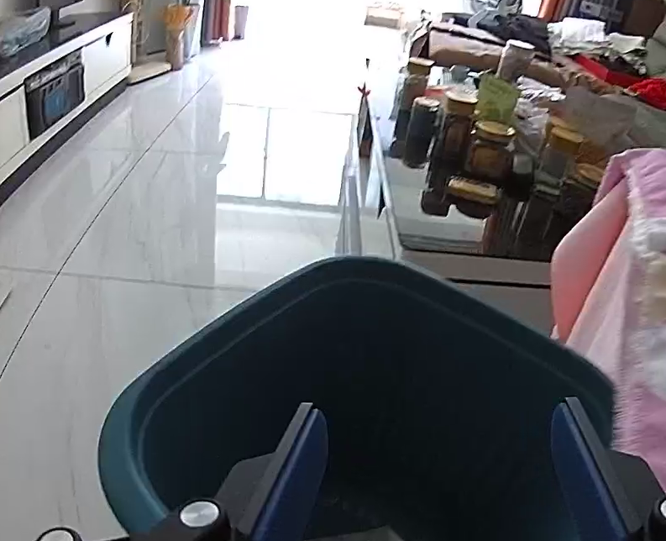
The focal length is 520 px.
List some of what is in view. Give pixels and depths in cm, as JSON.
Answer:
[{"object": "teal waste bin", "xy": [164, 428], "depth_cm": 18.1}]

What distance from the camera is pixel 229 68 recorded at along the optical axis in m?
2.642

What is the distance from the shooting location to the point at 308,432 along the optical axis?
0.095 meters

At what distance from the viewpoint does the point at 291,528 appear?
80 millimetres

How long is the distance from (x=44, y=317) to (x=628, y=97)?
223.2 centimetres

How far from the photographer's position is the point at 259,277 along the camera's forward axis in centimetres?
123.9

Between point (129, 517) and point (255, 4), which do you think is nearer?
point (129, 517)

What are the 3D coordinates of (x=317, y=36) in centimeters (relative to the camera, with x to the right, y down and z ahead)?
(-16.8, -169.9, 351.8)

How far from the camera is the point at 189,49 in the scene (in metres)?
2.671

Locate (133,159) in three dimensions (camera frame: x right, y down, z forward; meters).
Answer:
(-0.702, -0.378, 1.674)

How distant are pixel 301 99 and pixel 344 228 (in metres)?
1.115

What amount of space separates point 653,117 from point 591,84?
1.257ft

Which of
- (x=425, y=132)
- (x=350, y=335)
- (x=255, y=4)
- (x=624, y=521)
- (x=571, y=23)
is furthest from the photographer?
(x=255, y=4)

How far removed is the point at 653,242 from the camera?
0.212m

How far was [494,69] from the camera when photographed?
6.065 feet

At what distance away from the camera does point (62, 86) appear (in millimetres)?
1611

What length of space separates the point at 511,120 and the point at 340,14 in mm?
3399
